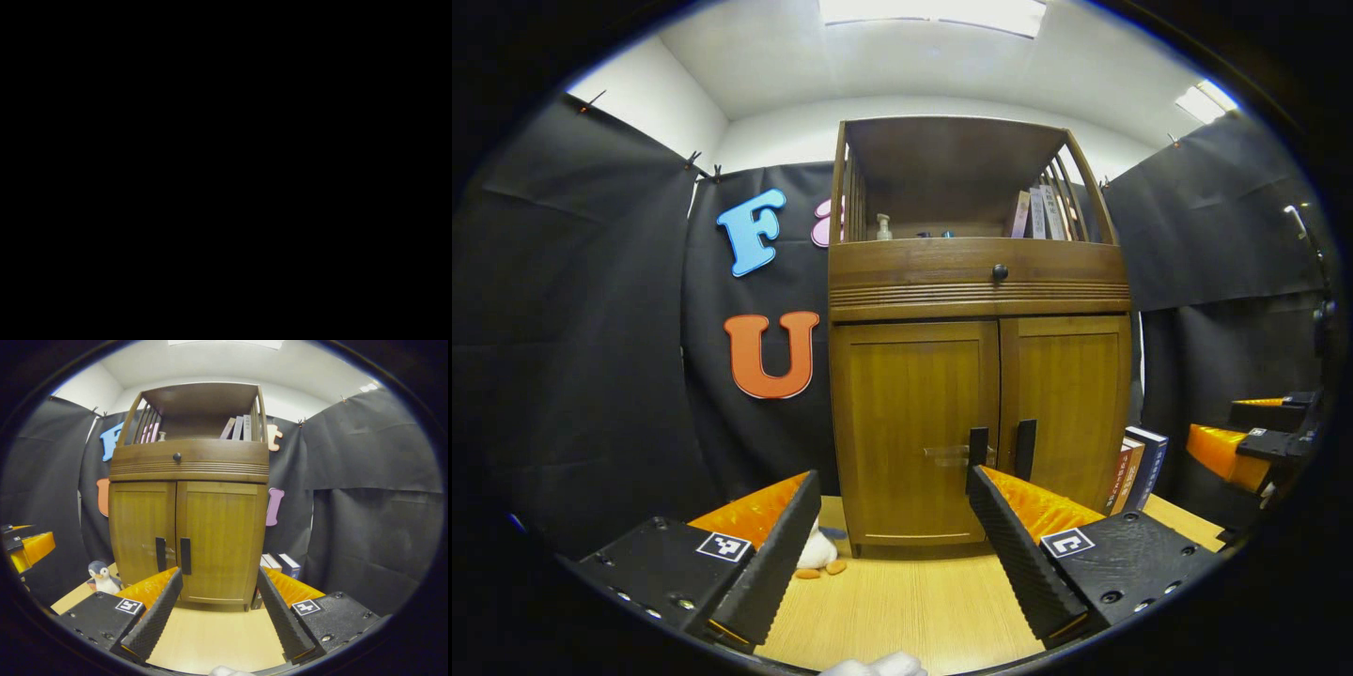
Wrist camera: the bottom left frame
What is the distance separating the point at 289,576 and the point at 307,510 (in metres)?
0.785

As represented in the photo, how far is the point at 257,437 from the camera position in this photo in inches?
21.77

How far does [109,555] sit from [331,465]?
65.42 inches

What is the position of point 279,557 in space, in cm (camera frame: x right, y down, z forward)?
(25.0, 25.3, 60.6)

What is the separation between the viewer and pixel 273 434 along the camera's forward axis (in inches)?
40.99

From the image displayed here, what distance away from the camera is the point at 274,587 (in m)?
0.102

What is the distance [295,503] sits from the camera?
1074mm

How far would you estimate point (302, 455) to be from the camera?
107.9cm

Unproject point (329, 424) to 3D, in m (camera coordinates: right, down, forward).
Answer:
(0.793, -0.712, 0.725)

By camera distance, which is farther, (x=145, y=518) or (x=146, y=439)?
(x=146, y=439)

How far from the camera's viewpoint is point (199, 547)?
444 mm

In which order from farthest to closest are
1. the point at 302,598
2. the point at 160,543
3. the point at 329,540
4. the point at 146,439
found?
the point at 329,540 > the point at 146,439 > the point at 160,543 > the point at 302,598

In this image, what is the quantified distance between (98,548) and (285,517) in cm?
140.3

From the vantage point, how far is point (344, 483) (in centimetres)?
67.1

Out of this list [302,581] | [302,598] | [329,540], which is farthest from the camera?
[302,581]

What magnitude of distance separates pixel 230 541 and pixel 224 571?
0.121 m

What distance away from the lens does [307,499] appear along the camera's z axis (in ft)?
3.532

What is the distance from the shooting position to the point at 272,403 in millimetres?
1075

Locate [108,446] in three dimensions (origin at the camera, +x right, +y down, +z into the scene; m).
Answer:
(-0.751, -0.464, 0.668)

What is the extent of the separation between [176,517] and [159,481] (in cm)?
14.0

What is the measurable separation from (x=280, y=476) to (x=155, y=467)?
90.4 centimetres

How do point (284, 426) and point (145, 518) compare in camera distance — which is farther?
point (284, 426)

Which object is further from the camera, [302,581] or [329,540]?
[302,581]
